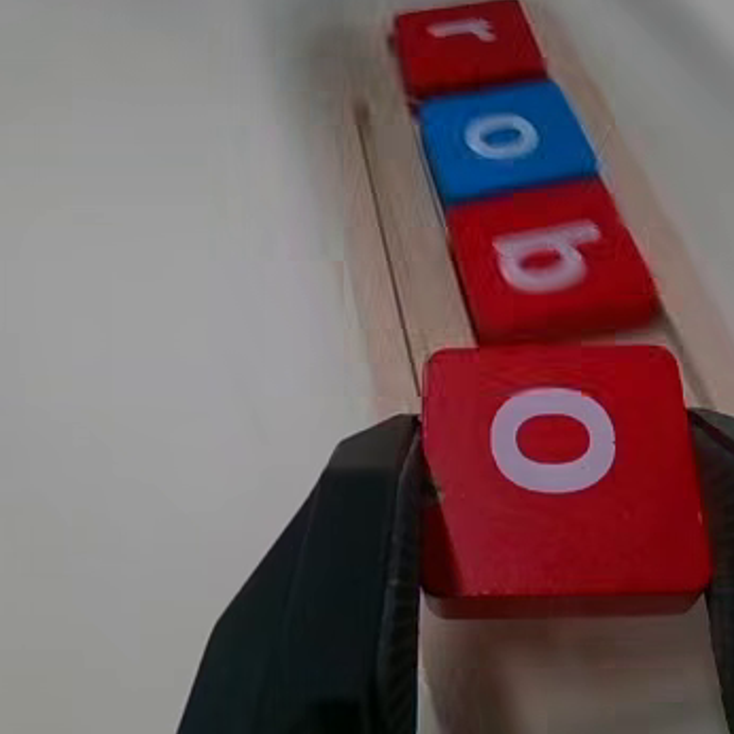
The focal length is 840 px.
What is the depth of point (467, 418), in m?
0.099
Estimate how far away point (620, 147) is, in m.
0.194
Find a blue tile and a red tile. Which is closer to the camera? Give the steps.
Blue tile: at (505, 138), depth ~ 16.6 cm
Red tile: at (556, 448), depth ~ 9.6 cm
Compare the depths: 9.6 < 16.6
Closer to the camera: red tile
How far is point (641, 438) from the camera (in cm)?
9.6
